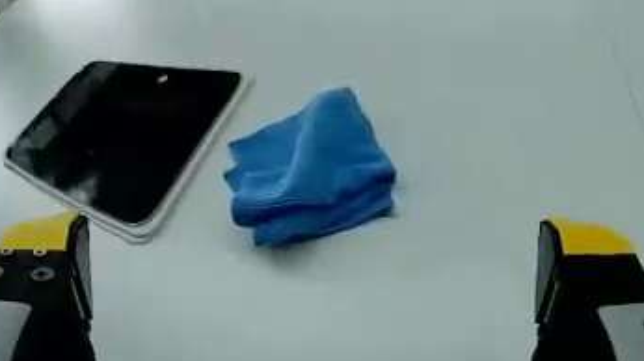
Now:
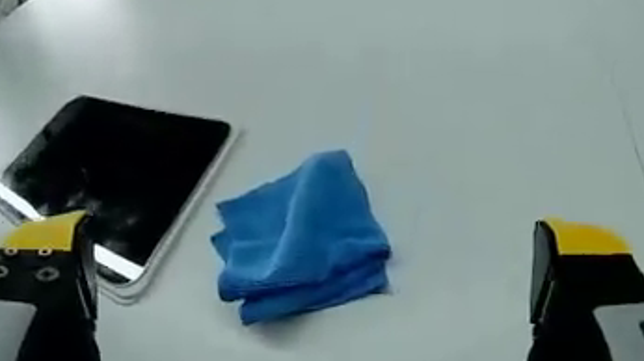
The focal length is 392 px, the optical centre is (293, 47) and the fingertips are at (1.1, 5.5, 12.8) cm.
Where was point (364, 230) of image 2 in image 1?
[369, 156]
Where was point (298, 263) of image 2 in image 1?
[308, 181]
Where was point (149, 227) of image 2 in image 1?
[162, 172]
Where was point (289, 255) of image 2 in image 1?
[299, 176]
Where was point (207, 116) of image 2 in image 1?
[218, 68]
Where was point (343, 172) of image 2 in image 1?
[348, 106]
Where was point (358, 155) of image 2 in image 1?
[362, 94]
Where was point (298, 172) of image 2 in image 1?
[305, 110]
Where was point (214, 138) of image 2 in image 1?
[225, 88]
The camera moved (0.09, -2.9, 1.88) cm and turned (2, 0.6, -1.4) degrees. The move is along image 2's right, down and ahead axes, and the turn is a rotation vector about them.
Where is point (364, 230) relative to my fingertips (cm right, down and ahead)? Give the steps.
In image 1: (369, 156)
Lens distortion: too large to triangulate
Estimated depth ~ 19.8 cm
Right of the camera ~ 3.9 cm
Down from the camera ~ 10.1 cm
From the fingertips = (right, down, depth) - fingertips = (3.9, 10.1, 19.8) - (1.1, 5.5, 12.8) = (2.8, 4.6, 7.0) cm
Would the fingertips close on that exact spot? no
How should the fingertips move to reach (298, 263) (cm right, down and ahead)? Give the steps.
In image 1: (308, 181)
Lens distortion: too large to triangulate
Estimated depth ~ 17.6 cm
Right of the camera ~ 0.3 cm
Down from the camera ~ 10.9 cm
From the fingertips = (right, down, depth) - fingertips = (0.3, 10.9, 17.6) - (1.1, 5.5, 12.8) = (-0.8, 5.4, 4.8) cm
Would the fingertips close on that exact spot? no
